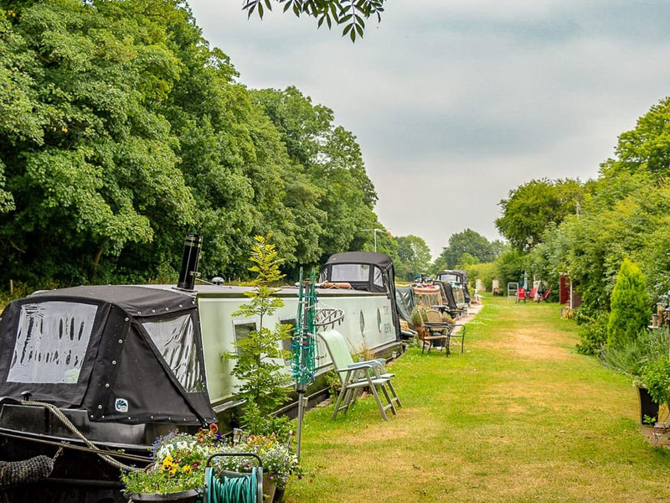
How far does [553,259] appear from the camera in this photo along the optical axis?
3224cm

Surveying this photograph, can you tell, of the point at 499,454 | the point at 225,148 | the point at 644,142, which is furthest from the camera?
the point at 644,142

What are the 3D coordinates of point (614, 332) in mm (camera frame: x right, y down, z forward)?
(5935, 1719, 15679)

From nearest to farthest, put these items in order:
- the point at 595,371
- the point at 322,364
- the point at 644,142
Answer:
the point at 322,364
the point at 595,371
the point at 644,142

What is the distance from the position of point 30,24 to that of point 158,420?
2300 cm

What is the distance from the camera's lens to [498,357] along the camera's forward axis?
16.7 meters

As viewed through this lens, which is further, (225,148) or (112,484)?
(225,148)

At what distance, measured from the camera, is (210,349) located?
24.6ft

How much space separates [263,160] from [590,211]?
19841 millimetres

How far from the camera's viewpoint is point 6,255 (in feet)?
90.3

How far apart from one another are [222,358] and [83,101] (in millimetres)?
20293

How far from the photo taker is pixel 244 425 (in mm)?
7245

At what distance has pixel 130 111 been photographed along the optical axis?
87.9 ft

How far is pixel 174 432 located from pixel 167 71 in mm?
26068

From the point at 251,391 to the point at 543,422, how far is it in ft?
13.2

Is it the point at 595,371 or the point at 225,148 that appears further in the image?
the point at 225,148

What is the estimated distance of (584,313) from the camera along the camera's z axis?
23.3 meters

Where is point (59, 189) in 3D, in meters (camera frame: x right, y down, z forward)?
(-8.94, -2.02, 23.44)

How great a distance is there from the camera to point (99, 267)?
3158 cm

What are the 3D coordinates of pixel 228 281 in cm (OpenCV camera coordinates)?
(-647, 180, 4407)

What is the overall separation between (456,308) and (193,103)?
1611cm

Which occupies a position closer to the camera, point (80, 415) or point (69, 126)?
point (80, 415)

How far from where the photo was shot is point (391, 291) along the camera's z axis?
61.0 ft
